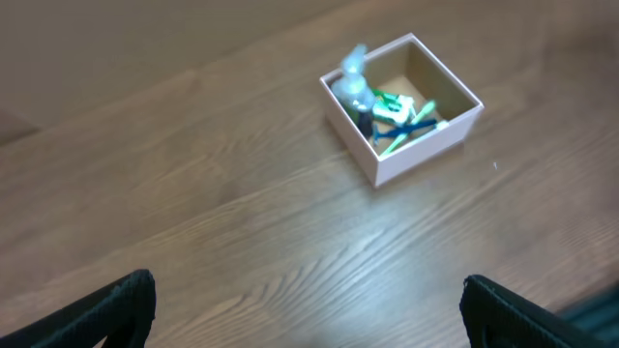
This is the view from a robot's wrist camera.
Along the tool axis, the bottle located at (352,88) sits beyond the tool tip by 0.424 metres.
Measured sideways from the fingers, the position of the bottle located at (352,88) is 0.063 metres right.
